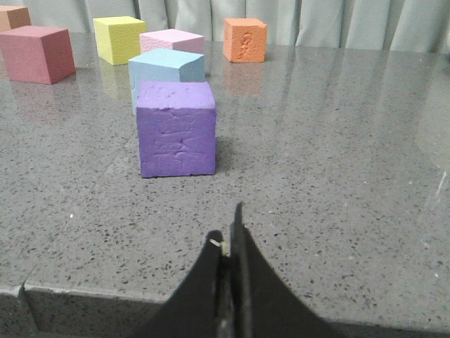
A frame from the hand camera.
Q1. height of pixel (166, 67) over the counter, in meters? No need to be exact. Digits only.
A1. 0.06

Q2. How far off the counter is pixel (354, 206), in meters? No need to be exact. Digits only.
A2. 0.00

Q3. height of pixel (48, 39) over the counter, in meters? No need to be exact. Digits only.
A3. 0.05

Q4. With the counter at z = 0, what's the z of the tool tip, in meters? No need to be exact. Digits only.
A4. 0.07

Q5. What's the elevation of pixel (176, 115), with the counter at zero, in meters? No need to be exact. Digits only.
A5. 0.05

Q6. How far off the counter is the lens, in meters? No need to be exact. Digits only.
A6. 0.15

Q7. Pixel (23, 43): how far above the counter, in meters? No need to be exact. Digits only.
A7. 0.05

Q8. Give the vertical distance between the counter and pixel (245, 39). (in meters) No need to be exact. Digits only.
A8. 0.04

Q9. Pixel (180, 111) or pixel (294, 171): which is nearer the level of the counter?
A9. pixel (294, 171)

